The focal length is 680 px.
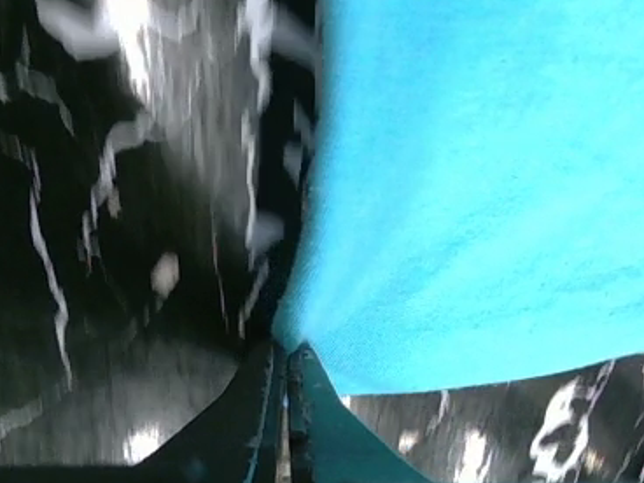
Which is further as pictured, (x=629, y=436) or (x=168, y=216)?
(x=629, y=436)

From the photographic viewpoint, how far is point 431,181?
0.143 meters

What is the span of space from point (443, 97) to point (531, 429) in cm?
12.0

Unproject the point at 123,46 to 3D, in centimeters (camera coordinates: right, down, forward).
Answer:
(-3.2, -3.2, 11.1)

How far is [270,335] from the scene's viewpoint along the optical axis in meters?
0.149

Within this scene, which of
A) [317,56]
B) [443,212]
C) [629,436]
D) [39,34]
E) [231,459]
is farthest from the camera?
[629,436]

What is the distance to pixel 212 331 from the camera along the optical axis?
0.142 m

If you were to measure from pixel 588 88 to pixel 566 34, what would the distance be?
14 millimetres

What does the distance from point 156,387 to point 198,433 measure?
55 millimetres

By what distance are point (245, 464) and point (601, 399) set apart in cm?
17.2

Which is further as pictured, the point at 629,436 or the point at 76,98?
the point at 629,436

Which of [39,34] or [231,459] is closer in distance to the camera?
[231,459]

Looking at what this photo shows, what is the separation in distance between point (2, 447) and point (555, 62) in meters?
0.136

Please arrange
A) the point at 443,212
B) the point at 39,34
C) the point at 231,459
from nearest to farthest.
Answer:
the point at 231,459 < the point at 39,34 < the point at 443,212

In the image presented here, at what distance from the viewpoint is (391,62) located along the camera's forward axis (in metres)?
0.128

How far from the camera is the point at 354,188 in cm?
13.7

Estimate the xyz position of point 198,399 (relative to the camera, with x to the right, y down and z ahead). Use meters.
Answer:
(-0.027, 0.035, 0.148)

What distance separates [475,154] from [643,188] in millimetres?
51

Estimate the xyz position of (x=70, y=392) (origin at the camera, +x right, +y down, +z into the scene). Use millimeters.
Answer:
(-51, 30, 134)

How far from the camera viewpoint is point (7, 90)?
0.106m

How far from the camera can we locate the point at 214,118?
123mm

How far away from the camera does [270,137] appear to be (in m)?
0.129

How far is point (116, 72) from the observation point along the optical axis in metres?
0.112
